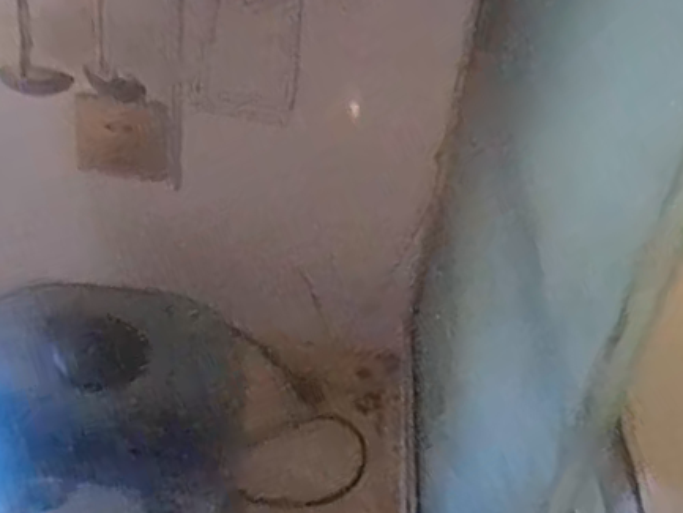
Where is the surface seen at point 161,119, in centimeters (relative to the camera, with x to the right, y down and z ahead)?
(-16.9, -12.9, 81.1)

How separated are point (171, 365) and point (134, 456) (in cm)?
14.3

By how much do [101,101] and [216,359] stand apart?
0.378m

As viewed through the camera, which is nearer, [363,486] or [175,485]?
[363,486]

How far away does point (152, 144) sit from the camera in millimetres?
841

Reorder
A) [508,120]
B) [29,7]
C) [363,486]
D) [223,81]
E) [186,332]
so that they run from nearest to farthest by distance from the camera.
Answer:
[508,120]
[29,7]
[223,81]
[363,486]
[186,332]

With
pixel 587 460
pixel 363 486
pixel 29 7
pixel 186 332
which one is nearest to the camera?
pixel 587 460

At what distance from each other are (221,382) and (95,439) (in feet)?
0.608

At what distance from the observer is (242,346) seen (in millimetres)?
1044

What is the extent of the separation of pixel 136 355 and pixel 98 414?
0.334 ft

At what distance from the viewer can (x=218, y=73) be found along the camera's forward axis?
30.01 inches

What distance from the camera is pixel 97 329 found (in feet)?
3.316

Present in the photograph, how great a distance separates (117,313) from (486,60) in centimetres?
57.8

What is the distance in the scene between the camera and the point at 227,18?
70.7cm

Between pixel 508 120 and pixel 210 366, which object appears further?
pixel 210 366

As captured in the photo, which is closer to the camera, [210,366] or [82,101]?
[82,101]

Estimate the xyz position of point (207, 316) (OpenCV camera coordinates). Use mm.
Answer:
(-157, 70, 1021)

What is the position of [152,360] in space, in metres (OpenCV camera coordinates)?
(-0.228, 0.125, 1.048)

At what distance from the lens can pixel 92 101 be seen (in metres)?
0.795

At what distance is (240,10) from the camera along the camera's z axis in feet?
2.280

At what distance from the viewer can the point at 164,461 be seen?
1.114m

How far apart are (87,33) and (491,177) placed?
352 mm

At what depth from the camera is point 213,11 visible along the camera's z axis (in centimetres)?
69.1
